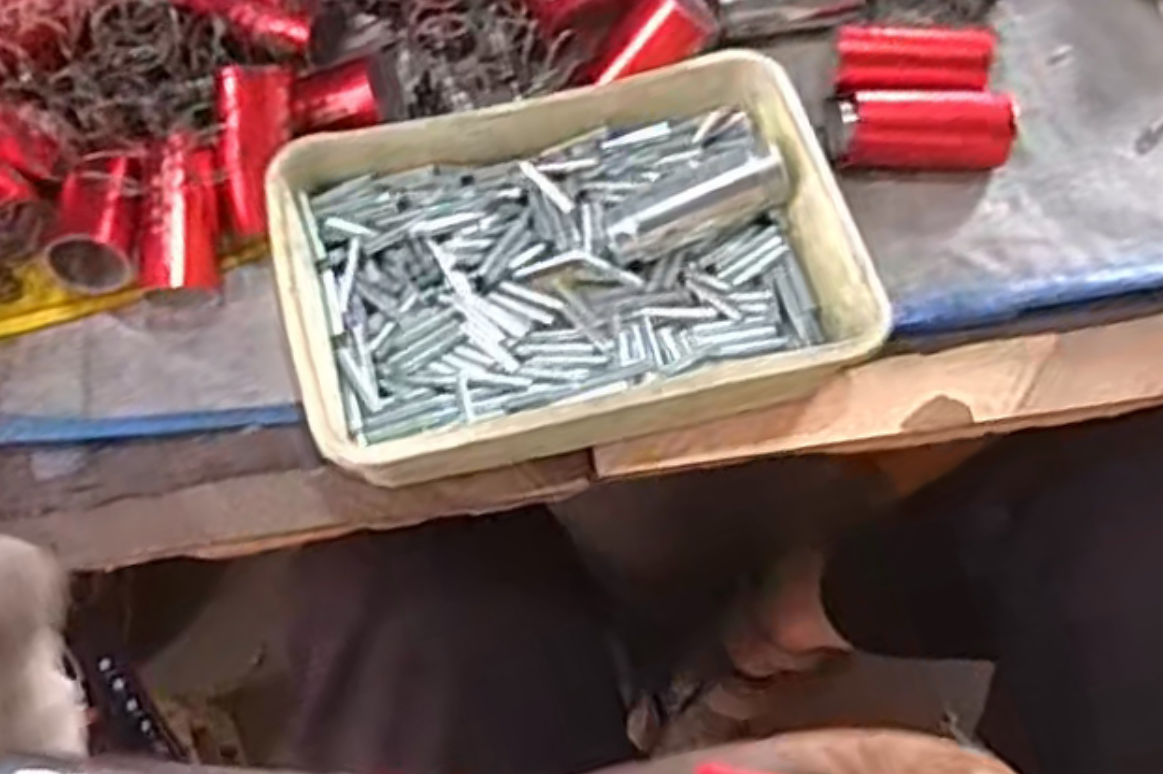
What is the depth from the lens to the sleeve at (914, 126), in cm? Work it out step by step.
Edge pixels: (837, 131), (1017, 131)
Real size across the view ≈ 7.3 cm
Size in the image = 1017 - 837 = 180 px
Focal length ≈ 1110 px
Distance = focal length · real size / size in the image = 1110 · 7.3 / 180 = 45.0 cm
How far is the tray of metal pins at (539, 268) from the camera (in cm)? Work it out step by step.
Edge pixels: (281, 328), (849, 212)
Real size across the view ≈ 21.6 cm
Size in the image = √((849 - 281)² + (328 - 212)²) = 580 px
Distance = focal length · real size / size in the image = 1110 · 21.6 / 580 = 41.3 cm
